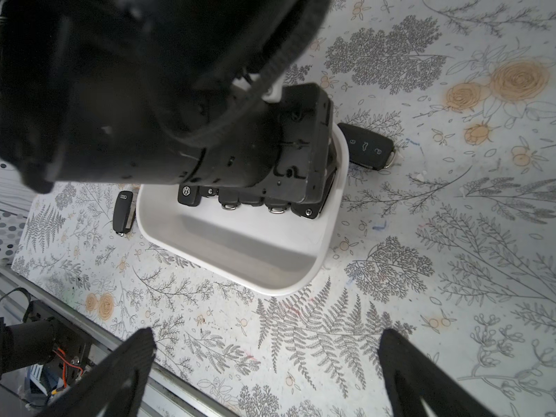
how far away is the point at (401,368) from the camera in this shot Roughly 82 mm.
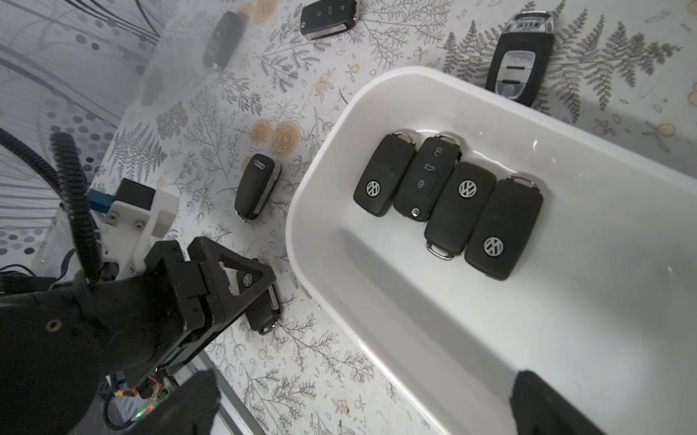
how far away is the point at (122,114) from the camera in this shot Roughly 585 mm.
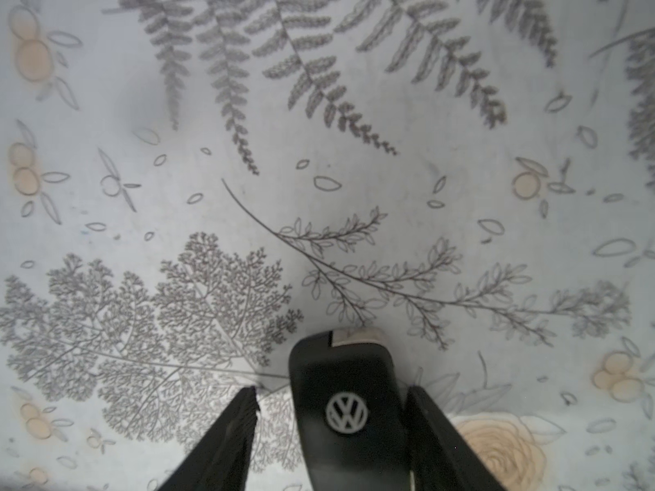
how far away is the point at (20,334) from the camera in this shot Roughly 108 mm.
